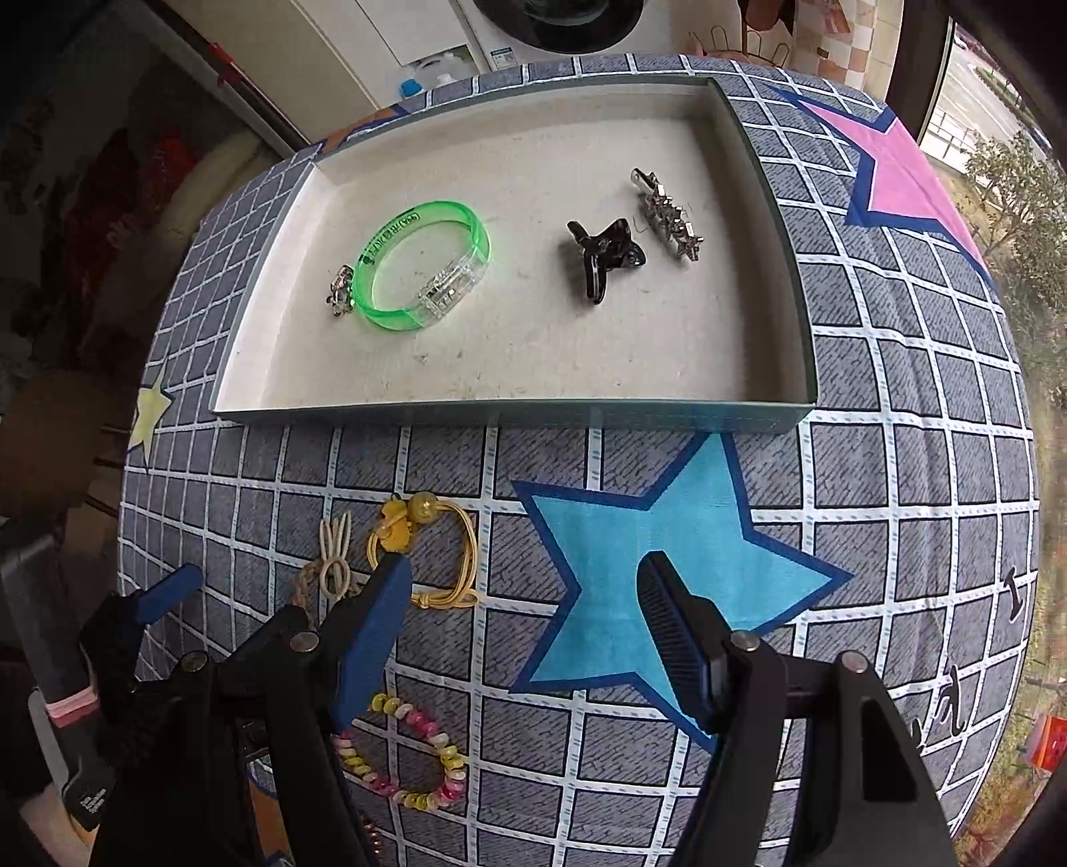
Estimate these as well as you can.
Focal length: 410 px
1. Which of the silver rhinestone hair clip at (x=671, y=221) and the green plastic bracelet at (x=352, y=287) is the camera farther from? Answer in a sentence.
Given the silver rhinestone hair clip at (x=671, y=221) and the green plastic bracelet at (x=352, y=287), the farther one from the lens is the green plastic bracelet.
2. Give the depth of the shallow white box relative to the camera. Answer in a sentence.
The shallow white box has a depth from the camera of 5.8 in.
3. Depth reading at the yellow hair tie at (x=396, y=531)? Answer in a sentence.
In camera coordinates, the yellow hair tie at (x=396, y=531) has a depth of 6.6 in.
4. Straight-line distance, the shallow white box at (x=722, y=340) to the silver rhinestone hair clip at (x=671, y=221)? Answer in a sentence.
The Euclidean distance from the shallow white box at (x=722, y=340) to the silver rhinestone hair clip at (x=671, y=221) measures 2.3 in.
